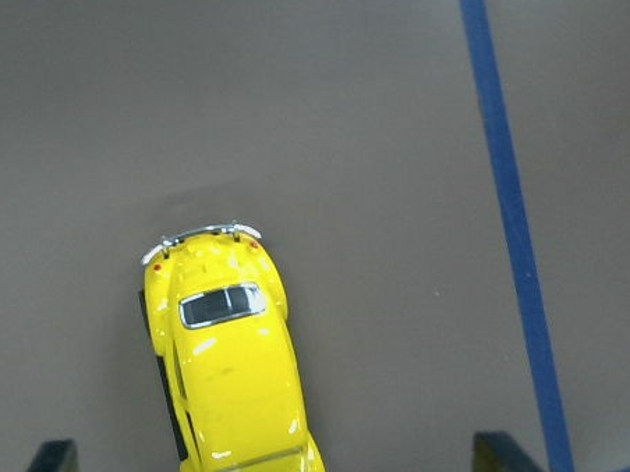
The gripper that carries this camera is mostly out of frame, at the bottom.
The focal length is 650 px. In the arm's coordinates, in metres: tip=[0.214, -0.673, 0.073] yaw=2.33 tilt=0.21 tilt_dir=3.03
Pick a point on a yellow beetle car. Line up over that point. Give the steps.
Yellow beetle car: pixel (212, 297)
Where the gripper would land: (241, 408)
Gap right in the picture ~ -0.008 m
Gap up in the picture ~ 0.034 m
Picture right, in the arm's axes = (cos(yaw), sin(yaw)) = (cos(2.33), sin(2.33)) = (-0.688, 0.725)
Picture up, in the arm's axes = (-sin(yaw), cos(yaw)) = (-0.725, -0.688)
Move = gap right * picture right + gap up * picture up = -0.008 * (-0.688, 0.725) + 0.034 * (-0.725, -0.688) = (-0.019, -0.029) m
Target = tip + move = (0.214, -0.673) + (-0.019, -0.029) = (0.195, -0.702) m
Distance to move = sqrt((-0.019)**2 + (-0.029)**2) = 0.035 m
Lined up before moving (within 0.02 m)? 0.035 >= 0.02, so no
